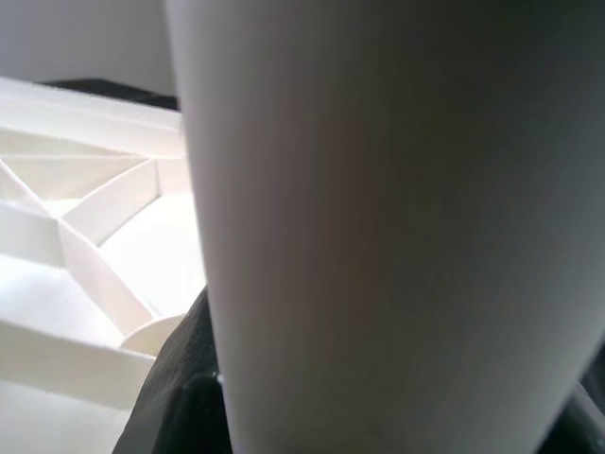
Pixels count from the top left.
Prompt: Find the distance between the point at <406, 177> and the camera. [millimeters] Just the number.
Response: 52

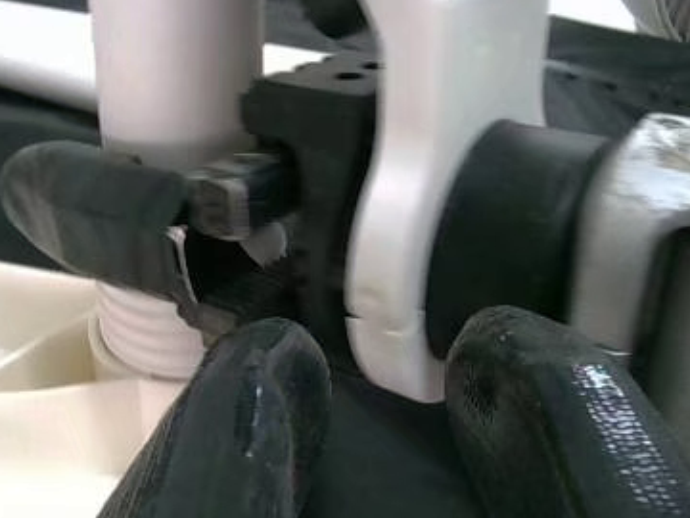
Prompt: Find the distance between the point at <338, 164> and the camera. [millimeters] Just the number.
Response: 130

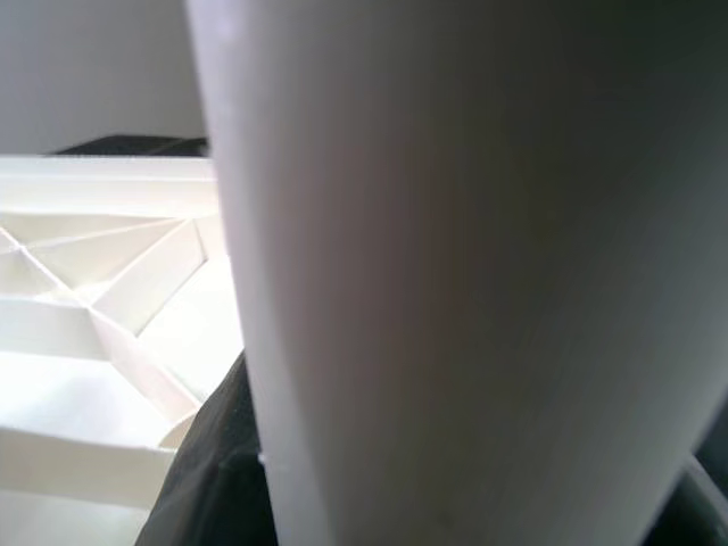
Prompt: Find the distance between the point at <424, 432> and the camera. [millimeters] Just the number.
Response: 61

